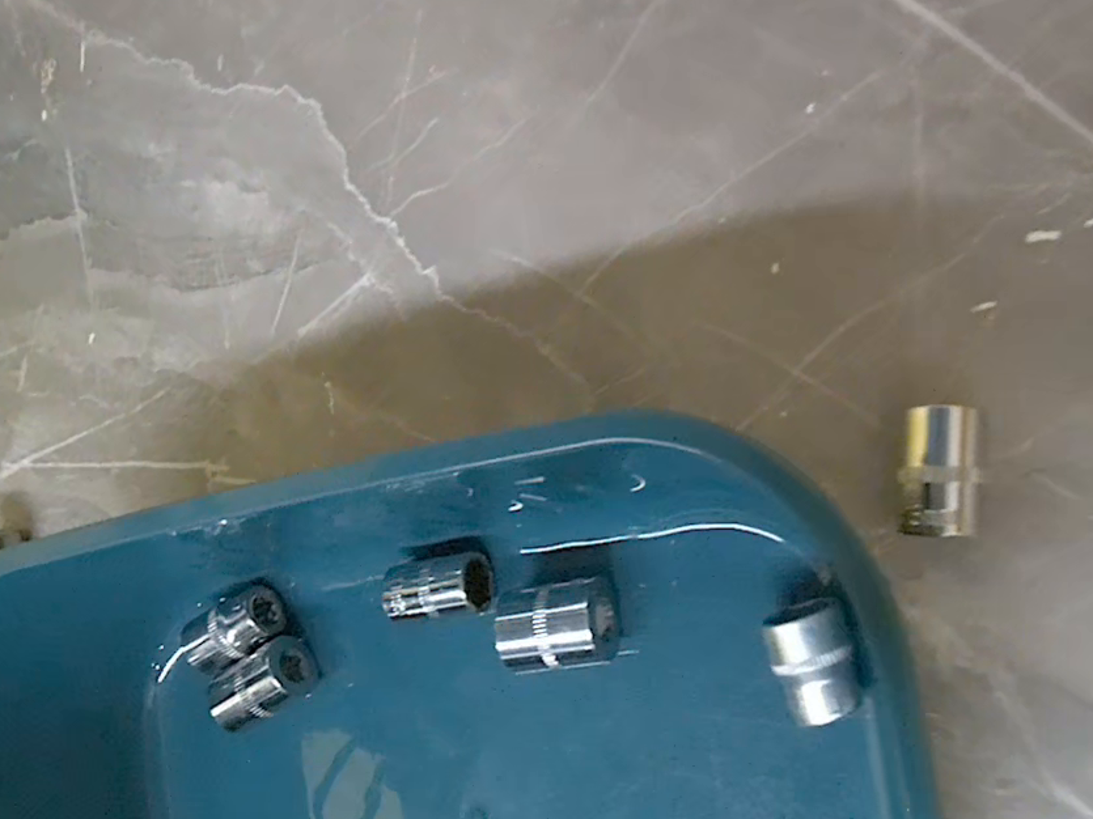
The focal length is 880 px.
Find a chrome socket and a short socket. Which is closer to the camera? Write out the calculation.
Chrome socket: pixel (270, 679), depth: about 24.1 cm
Short socket: pixel (810, 646), depth: about 19.0 cm
Depths: 19.0 < 24.1
Closer: short socket
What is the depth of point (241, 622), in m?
0.244
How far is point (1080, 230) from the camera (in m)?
0.188
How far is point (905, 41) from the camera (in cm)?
20.0
